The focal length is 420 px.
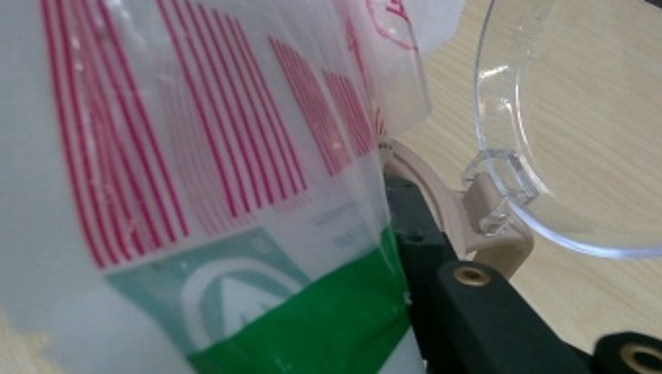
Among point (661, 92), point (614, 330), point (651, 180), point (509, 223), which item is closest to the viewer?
point (509, 223)

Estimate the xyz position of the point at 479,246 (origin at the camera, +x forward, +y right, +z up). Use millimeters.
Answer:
(103, 36, -14)

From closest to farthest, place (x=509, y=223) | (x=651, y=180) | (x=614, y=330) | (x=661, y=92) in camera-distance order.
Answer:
(x=509, y=223) → (x=614, y=330) → (x=651, y=180) → (x=661, y=92)

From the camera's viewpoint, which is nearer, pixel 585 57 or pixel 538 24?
pixel 538 24

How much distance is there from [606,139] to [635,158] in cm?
2.1

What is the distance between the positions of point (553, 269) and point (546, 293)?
0.050 feet

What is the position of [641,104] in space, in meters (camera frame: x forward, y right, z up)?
(0.309, 0.232, 0.062)

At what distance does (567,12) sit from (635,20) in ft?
0.217

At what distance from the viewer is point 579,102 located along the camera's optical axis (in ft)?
0.995

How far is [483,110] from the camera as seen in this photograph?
0.119 metres

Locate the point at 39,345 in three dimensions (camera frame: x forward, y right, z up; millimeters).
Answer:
(178, -121, -66)

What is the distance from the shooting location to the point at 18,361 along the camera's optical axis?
0.571ft

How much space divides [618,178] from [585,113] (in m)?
0.059

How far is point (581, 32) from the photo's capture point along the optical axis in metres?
0.364

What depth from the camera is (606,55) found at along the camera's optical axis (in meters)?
0.344

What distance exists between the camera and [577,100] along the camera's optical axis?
0.998 ft

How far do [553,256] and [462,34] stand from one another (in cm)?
20.4

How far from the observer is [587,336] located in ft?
0.646

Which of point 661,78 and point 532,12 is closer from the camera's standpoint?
point 532,12

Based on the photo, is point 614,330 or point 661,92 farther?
point 661,92

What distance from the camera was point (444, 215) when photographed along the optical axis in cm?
10.2

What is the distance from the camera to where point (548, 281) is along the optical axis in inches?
8.37

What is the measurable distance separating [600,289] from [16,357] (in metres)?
0.269
